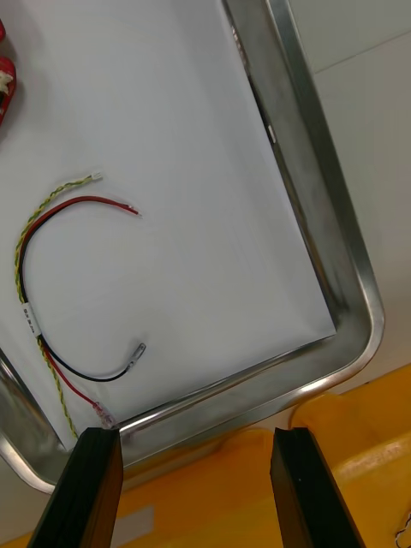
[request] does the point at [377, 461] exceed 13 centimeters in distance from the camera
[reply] yes
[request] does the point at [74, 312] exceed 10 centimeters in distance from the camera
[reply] yes
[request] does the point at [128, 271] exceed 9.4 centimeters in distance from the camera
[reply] yes
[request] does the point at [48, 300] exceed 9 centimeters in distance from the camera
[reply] yes
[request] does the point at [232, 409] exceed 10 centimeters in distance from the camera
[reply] yes
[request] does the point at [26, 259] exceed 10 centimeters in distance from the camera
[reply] yes
